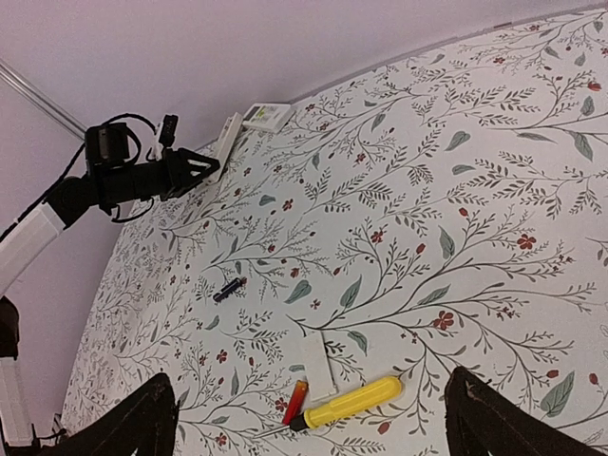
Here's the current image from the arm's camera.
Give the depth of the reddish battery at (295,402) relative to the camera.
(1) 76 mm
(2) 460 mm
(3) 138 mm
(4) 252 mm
(4) 252 mm
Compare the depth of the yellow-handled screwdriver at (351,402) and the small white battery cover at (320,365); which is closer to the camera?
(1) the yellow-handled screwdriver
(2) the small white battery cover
(1) the yellow-handled screwdriver
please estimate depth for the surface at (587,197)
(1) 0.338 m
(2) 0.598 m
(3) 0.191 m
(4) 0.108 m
(3) 0.191 m
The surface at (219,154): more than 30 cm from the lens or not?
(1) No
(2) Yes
(2) Yes
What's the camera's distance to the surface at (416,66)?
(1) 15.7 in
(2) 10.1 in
(1) 15.7 in
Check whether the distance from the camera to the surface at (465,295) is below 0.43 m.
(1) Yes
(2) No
(1) Yes
